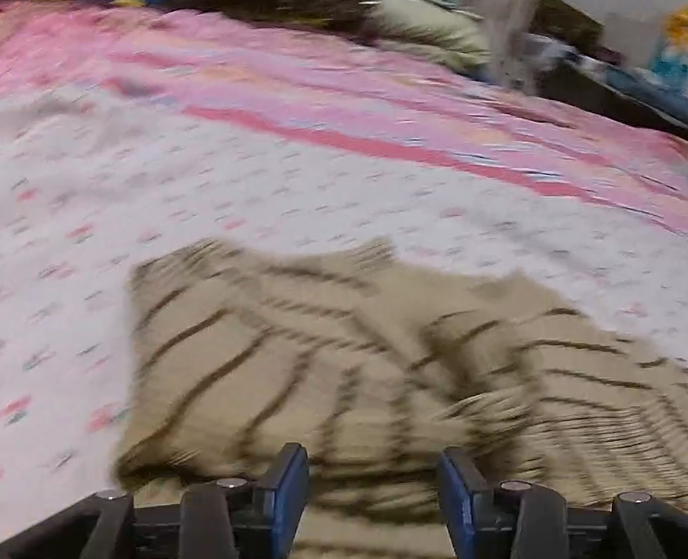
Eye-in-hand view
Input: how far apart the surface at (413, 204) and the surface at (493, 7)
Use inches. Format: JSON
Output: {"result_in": 68.3}
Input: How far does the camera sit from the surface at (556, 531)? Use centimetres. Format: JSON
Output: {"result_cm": 7.8}
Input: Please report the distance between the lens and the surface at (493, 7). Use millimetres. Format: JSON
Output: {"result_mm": 1853}
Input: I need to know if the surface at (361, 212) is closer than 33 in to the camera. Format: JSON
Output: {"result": true}
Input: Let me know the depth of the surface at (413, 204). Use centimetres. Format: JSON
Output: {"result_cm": 50.1}
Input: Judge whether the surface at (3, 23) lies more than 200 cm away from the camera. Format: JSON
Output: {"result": false}
